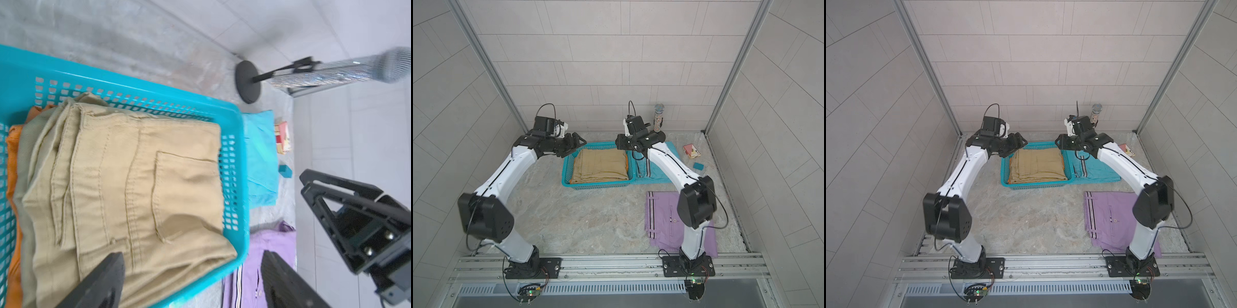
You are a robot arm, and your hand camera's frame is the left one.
Estimate the left/right move needed to align the gripper with the orange pants @ 12,177. -> 189 mm left or so.
Measured only along the gripper's pointing direction, how far away from the fingertips is the khaki pants @ 135,177? -> 143 mm along the approach axis.
Along the line the hand is pointing, how far ahead of the fingertips does the orange pants @ 12,177 lie? -> Approximately 97 mm.
Find the left/right offset of the khaki pants @ 135,177 relative to the tips of the gripper. -> 82 mm left, approximately.
